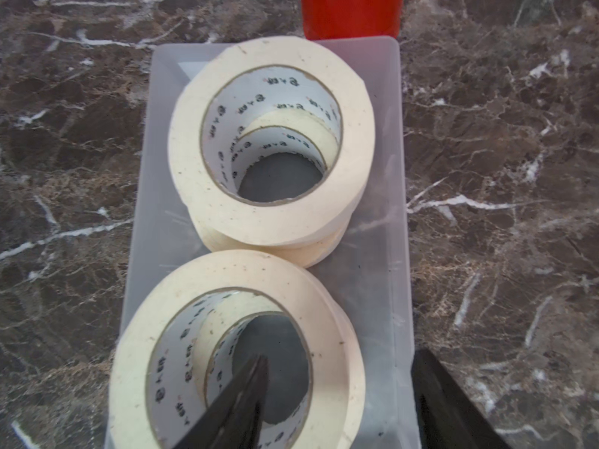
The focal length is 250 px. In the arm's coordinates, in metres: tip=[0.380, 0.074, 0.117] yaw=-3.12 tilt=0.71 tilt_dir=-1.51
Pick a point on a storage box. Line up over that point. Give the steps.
Storage box: pixel (386, 217)
Going straight down, the gripper lands at: (337, 354)
Offset right in the image ≈ 0.038 m
Offset up in the image ≈ 0.082 m
Image right, in the arm's axes = (cos(yaw), sin(yaw)) = (cos(-3.12), sin(-3.12)) = (-1.000, -0.022)
Image up, in the arm's axes = (-sin(yaw), cos(yaw)) = (0.022, -1.000)
Move = offset right · image right + offset up · image up = 0.038 · (-1.000, -0.022) + 0.082 · (0.022, -1.000) = (-0.036, -0.083) m
New position = tip + move = (0.380, 0.074) + (-0.036, -0.083) = (0.344, -0.009) m
Distance to move = √((-0.036)² + (-0.083)²) = 0.090 m
Lined up before moving (within 0.02 m)? 0.090 ≥ 0.02, so no
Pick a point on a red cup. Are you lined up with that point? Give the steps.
Red cup: pixel (351, 19)
Going straight down, the gripper lands at: (337, 354)
Offset right in the image ≈ 0.009 m
Offset up in the image ≈ 0.218 m
Image right, in the arm's axes = (cos(yaw), sin(yaw)) = (cos(-3.12), sin(-3.12)) = (-1.000, -0.022)
Image up, in the arm's axes = (-sin(yaw), cos(yaw)) = (0.022, -1.000)
Move = offset right · image right + offset up · image up = 0.009 · (-1.000, -0.022) + 0.218 · (0.022, -1.000) = (-0.004, -0.218) m
New position = tip + move = (0.380, 0.074) + (-0.004, -0.218) = (0.376, -0.144) m
Distance to move = √((-0.004)² + (-0.218)²) = 0.218 m
Lined up (within 0.02 m)? 0.218 ≥ 0.02, so no
